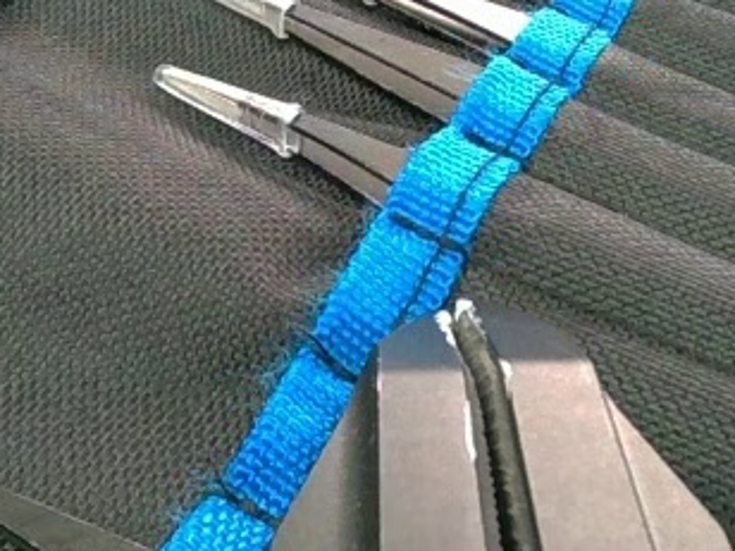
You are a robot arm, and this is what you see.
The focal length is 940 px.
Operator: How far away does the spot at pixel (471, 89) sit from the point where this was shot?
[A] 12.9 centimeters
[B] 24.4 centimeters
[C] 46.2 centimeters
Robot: [A] 12.9 centimeters
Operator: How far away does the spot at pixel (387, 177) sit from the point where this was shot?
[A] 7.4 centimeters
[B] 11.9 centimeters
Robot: [B] 11.9 centimeters
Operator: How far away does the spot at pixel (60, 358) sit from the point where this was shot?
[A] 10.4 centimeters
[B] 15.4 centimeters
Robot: [A] 10.4 centimeters
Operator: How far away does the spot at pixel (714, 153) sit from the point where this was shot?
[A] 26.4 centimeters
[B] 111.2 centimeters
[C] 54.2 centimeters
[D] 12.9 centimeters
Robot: [D] 12.9 centimeters
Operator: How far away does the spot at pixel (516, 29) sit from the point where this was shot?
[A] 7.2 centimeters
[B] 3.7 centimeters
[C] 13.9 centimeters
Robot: [C] 13.9 centimeters
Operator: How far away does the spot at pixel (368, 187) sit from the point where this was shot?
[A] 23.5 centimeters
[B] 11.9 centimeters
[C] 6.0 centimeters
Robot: [B] 11.9 centimeters
